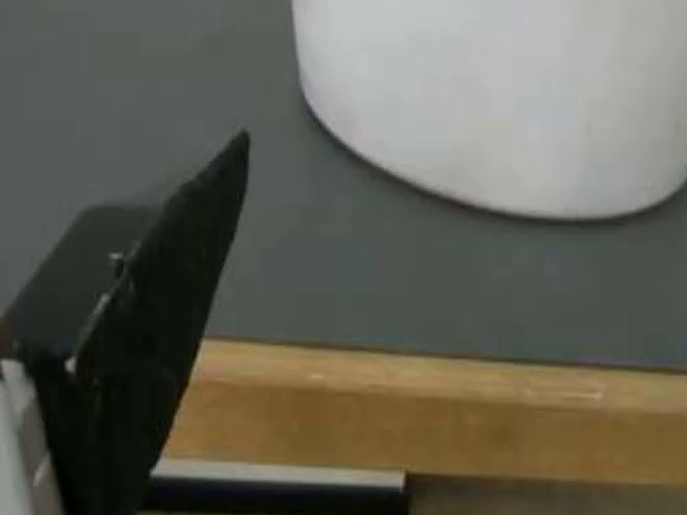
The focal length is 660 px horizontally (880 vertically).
depth of the surface at column 332, row 503 (cm): 112.1
the bowl @ column 530, row 37 ↔ the surface at column 477, row 209 distance (cm): 5.8
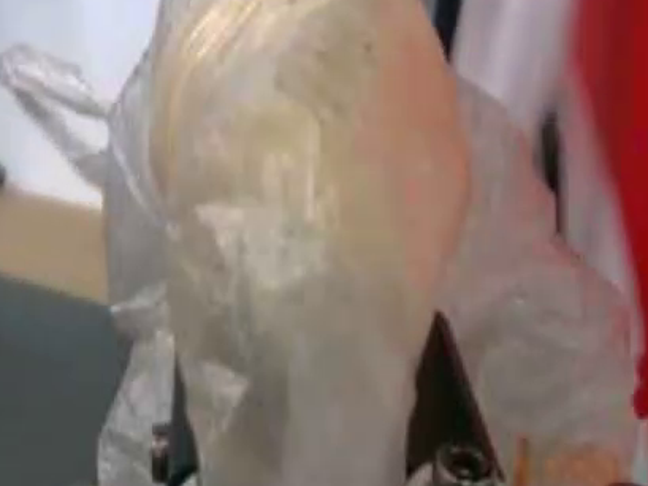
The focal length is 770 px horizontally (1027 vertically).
depth of the surface at column 54, row 212 (cm): 86.3
the surface at column 84, row 394 ↔ the surface at column 251, row 2 distance (cm): 38.7
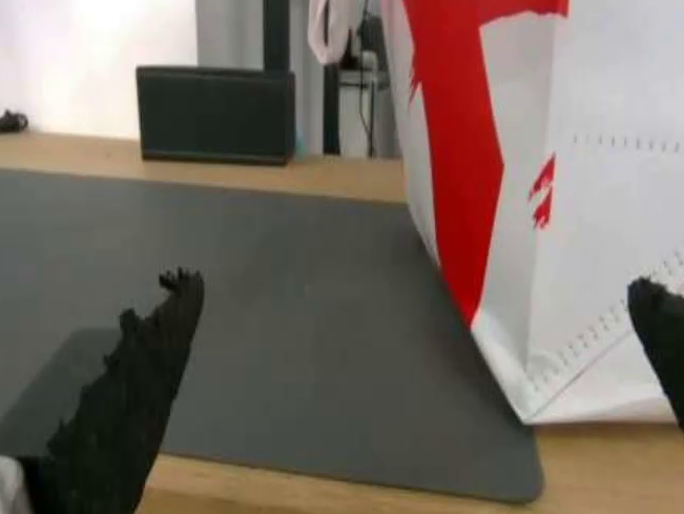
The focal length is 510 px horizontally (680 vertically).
depth of the surface at column 361, row 332 (cm): 29.7
the surface at column 198, row 491 ↔ the surface at column 8, row 315 distance (cm): 20.1
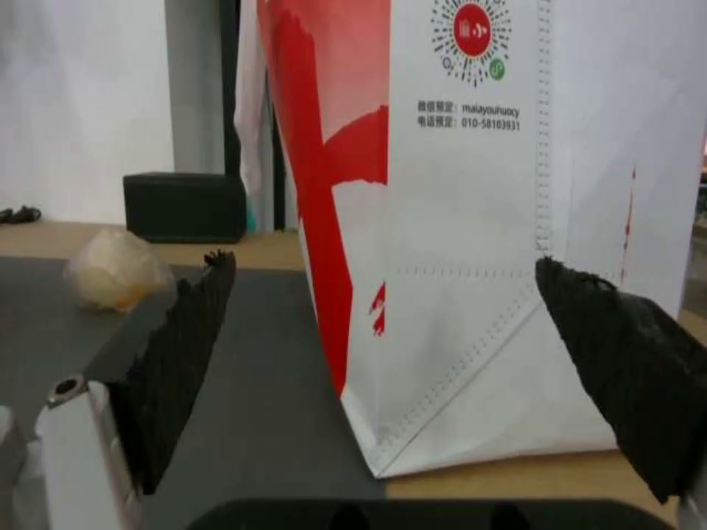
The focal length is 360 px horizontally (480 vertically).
depth of the takeout bag @ column 479, row 220 (cm): 19.5
the surface at column 181, row 101 ↔ the surface at column 250, row 37 distance (cm): 68.2
